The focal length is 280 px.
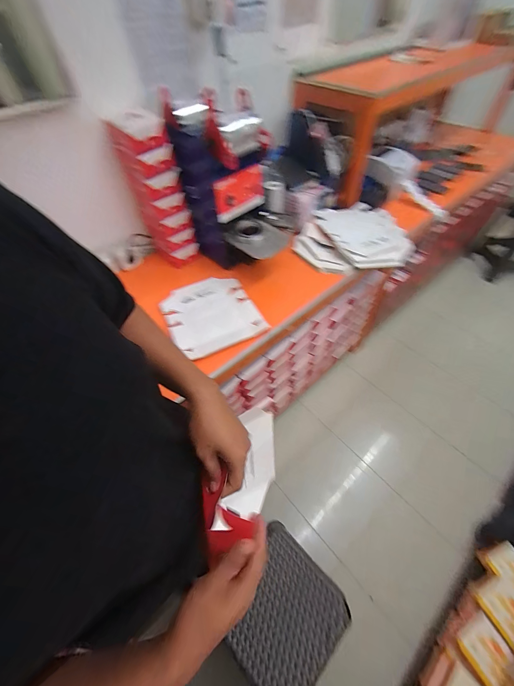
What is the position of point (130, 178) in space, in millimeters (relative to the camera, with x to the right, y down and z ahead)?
(-420, -545, 926)

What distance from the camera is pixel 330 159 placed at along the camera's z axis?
1184 millimetres

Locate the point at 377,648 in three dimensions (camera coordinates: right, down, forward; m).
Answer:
(0.441, 1.117, 1.021)

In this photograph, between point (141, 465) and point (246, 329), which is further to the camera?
point (246, 329)

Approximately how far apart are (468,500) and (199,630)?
1548 millimetres

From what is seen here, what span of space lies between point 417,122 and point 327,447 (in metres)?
2.086

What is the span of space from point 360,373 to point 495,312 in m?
1.161

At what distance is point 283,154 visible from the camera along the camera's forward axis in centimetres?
131.3

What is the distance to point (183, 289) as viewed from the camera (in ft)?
3.431

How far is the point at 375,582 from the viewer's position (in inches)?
45.57

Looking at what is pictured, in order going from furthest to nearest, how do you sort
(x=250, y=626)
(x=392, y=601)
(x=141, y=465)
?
(x=392, y=601), (x=250, y=626), (x=141, y=465)

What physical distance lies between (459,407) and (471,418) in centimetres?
8.1

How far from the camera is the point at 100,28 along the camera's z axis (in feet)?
2.683

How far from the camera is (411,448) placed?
5.014 ft

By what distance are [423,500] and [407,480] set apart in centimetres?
10.6

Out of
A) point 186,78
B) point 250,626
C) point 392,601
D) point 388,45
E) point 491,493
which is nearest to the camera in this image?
point 250,626

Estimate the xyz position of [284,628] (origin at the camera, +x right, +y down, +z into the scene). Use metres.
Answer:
(0.067, 0.707, 0.691)

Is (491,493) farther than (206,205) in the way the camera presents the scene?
Yes

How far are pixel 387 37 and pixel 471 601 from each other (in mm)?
2601

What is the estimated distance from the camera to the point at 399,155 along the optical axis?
1.424m

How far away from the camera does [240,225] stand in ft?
3.407

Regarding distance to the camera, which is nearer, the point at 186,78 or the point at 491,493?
the point at 186,78

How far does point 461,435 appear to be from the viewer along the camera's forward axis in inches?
61.42
